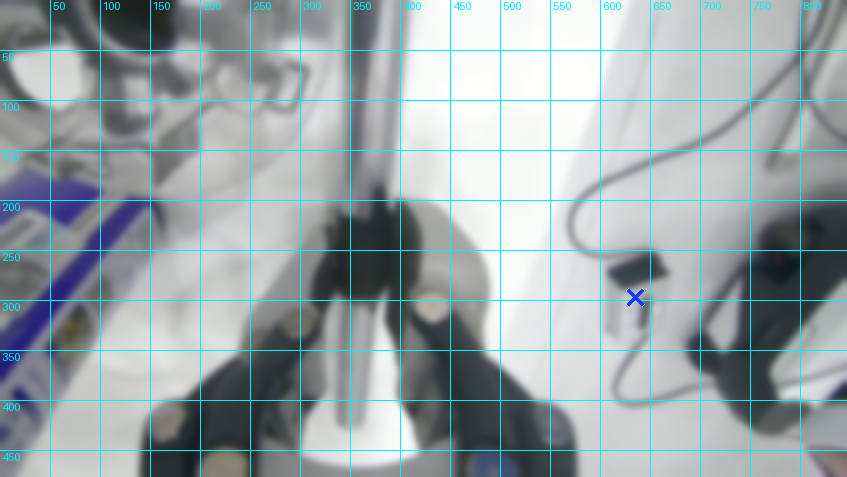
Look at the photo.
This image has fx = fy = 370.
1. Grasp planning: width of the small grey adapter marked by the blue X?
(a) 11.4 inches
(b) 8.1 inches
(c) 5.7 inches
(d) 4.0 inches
c
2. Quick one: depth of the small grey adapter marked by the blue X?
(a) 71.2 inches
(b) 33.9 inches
b
